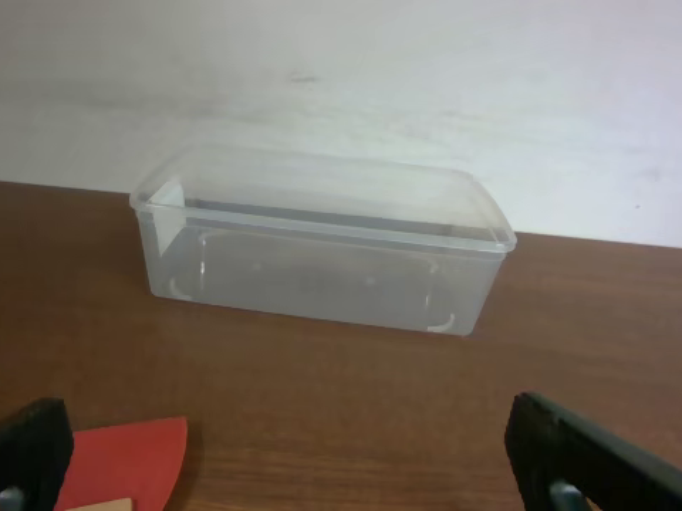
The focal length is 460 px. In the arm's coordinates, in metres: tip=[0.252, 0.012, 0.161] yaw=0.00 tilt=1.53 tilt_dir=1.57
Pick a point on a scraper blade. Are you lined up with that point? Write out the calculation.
Scraper blade: pixel (128, 457)
Going straight down, the gripper lands: below the picture
Offset right in the picture ≈ -0.082 m
Offset up in the picture ≈ 0.110 m
Picture right, in the arm's axes = (cos(yaw), sin(yaw)) = (cos(0.00), sin(0.00)) = (1.000, 0.000)
Picture up, in the arm's axes = (-sin(yaw), cos(yaw)) = (0.000, 1.000)
Move = offset right × picture right + offset up × picture up = -0.082 × (1.000, 0.000) + 0.110 × (0.000, 1.000) = (-0.082, 0.110) m
Goal = tip + move = (0.252, 0.012) + (-0.082, 0.110) = (0.170, 0.122) m
Length of the move = √((-0.082)² + 0.110²) = 0.137 m
Lined up (within 0.02 m)? 0.137 ≥ 0.02, so no
